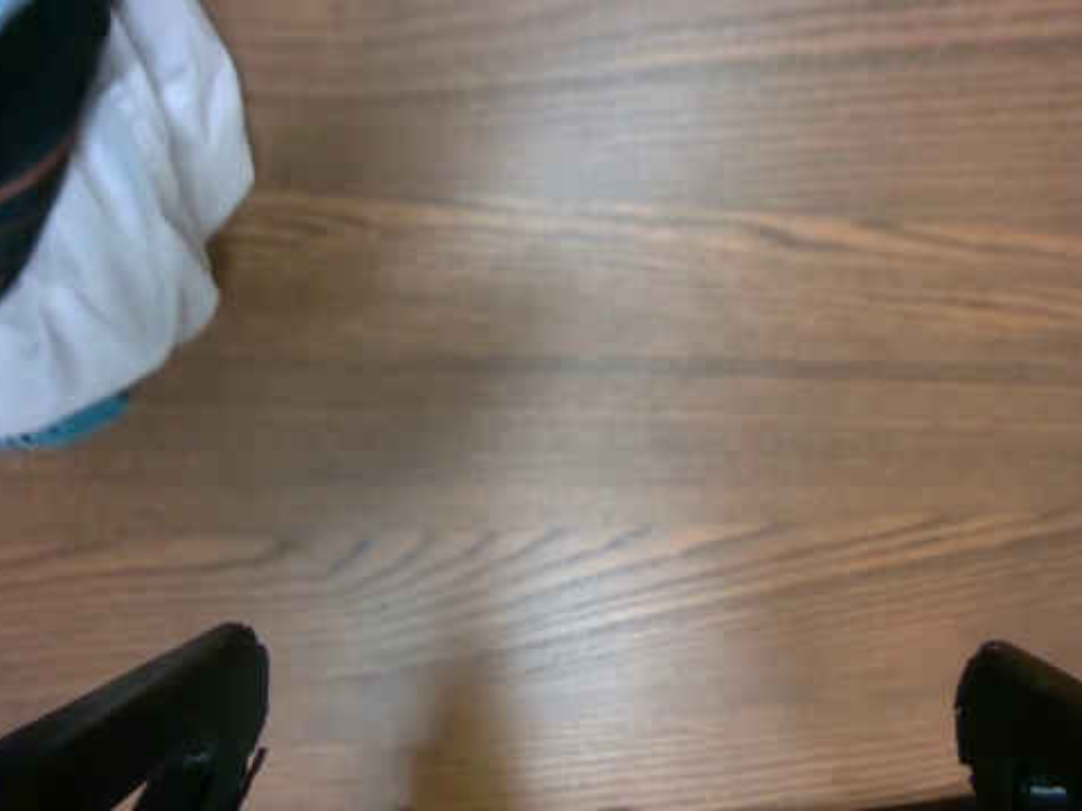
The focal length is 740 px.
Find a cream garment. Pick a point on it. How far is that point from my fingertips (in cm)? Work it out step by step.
Where the fingertips would meet: at (610, 666), depth ≈ 9.5 cm
Cream garment: at (111, 296), depth ≈ 26.3 cm
Forward = object depth − fingertip depth = 26.3 − 9.5 = 16.8 cm
Right of the fingertips ≈ -18.3 cm
Down from the fingertips ≈ -7.4 cm
Distance = √(forward² + right² + down²) = √(16.8² + (-18.3)² + (-7.4)²) = 25.9 cm
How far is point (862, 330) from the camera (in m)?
0.384
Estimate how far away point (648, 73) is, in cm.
33.0
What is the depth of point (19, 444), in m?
0.320
